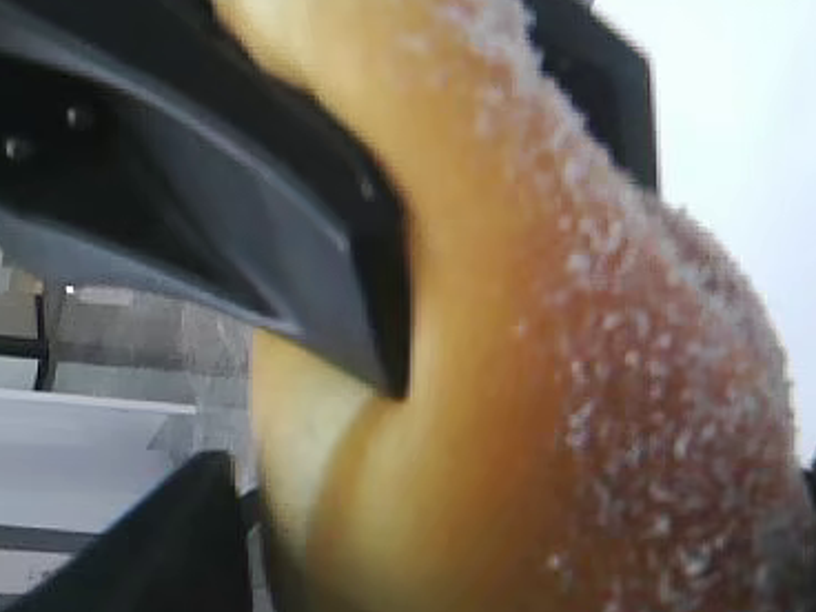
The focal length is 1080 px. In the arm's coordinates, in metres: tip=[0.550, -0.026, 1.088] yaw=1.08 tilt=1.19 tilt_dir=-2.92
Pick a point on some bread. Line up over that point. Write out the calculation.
Bread: pixel (546, 562)
Where the gripper would land: (513, 478)
Gap right in the image: about 0.027 m
Gap up in the image: about -0.012 m
Image right, in the arm's axes = (cos(yaw), sin(yaw)) = (cos(1.08), sin(1.08)) = (0.471, 0.882)
Image up, in the arm's axes = (-sin(yaw), cos(yaw)) = (-0.882, 0.471)
Move = gap right * image right + gap up * image up = 0.027 * (0.471, 0.882) + (-0.012) * (-0.882, 0.471) = (0.023, 0.018) m
Target = tip + move = (0.550, -0.026) + (0.023, 0.018) = (0.573, -0.008) m
Length of the move = sqrt(0.023^2 + 0.018^2) = 0.029 m
Lined up before the move (within 0.02 m)? 0.029 >= 0.02, so no
